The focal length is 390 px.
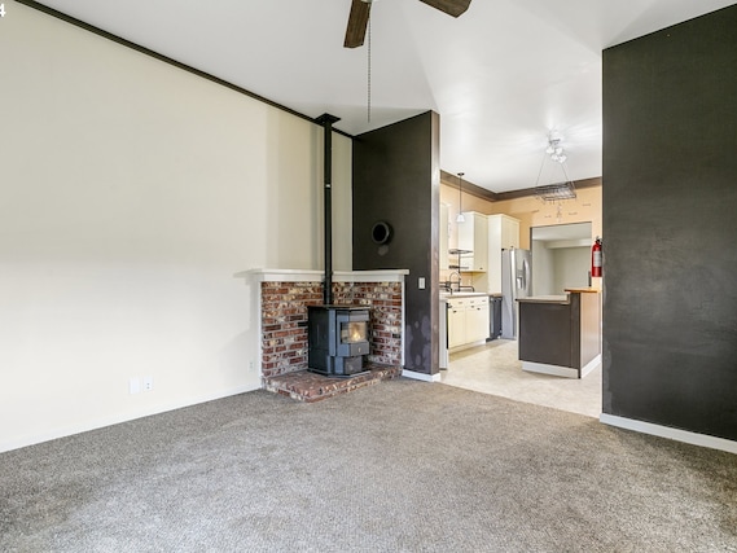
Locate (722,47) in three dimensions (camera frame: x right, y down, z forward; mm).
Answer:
(2447, -1589, 2730)

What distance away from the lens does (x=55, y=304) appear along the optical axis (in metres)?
2.73

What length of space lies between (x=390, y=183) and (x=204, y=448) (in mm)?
3463

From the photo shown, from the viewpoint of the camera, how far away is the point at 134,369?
10.2 ft

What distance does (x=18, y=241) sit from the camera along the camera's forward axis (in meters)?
2.59

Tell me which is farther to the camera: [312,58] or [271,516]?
[312,58]

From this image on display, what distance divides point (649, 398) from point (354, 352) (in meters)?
2.57

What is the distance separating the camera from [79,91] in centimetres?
287

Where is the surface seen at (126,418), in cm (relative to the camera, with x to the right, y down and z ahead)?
(-195, 114, 307)

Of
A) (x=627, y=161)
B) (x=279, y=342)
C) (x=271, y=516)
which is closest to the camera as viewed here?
(x=271, y=516)

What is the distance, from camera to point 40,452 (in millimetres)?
2511

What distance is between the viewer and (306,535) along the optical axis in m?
1.71

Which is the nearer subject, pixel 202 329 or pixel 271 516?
pixel 271 516

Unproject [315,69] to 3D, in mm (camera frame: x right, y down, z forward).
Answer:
(-494, -1912, 3561)

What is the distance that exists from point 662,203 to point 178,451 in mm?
3876

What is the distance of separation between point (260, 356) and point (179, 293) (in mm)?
1088

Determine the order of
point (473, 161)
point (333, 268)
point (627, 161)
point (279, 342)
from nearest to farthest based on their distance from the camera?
point (627, 161) < point (279, 342) < point (333, 268) < point (473, 161)

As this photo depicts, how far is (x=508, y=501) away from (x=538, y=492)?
0.69ft

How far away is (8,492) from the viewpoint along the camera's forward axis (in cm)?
204

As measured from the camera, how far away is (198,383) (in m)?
3.56

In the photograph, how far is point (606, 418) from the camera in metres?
3.14

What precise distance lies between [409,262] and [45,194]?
338 centimetres

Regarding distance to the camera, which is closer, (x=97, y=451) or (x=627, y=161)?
(x=97, y=451)
